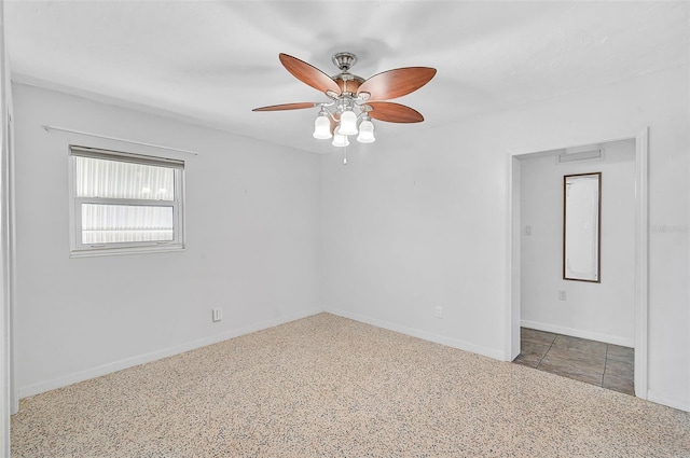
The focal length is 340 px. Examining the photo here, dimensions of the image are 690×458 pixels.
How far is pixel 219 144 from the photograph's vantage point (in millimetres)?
3723

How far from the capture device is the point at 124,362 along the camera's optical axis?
3.02 m

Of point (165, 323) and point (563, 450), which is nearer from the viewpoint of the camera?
point (563, 450)

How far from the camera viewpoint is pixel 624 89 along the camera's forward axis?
2.54 meters

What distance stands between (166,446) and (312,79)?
2256 mm

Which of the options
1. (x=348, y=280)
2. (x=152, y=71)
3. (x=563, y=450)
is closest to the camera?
(x=563, y=450)

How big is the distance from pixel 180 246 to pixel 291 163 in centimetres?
173

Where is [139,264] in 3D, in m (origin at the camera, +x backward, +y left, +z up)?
(-3.13, 1.86, -0.32)

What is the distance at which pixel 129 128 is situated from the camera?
3.05 metres

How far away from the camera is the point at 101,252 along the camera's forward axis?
2.90 meters

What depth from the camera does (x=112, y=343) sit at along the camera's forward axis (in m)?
2.96

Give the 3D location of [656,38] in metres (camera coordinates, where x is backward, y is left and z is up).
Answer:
(-1.98, -1.78, 1.09)

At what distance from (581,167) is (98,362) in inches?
199

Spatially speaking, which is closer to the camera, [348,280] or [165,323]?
[165,323]

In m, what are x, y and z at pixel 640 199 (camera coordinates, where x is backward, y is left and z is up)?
(-2.46, -2.12, 0.21)

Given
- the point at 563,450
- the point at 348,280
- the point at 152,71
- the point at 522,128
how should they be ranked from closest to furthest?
the point at 563,450, the point at 152,71, the point at 522,128, the point at 348,280

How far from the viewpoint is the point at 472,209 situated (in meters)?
3.37

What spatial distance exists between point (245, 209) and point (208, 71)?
1.84 m

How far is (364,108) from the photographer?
2.22m

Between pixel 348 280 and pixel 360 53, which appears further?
pixel 348 280

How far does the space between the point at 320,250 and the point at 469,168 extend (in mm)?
2340

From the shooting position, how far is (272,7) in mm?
1665

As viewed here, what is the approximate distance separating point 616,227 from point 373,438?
3.27m
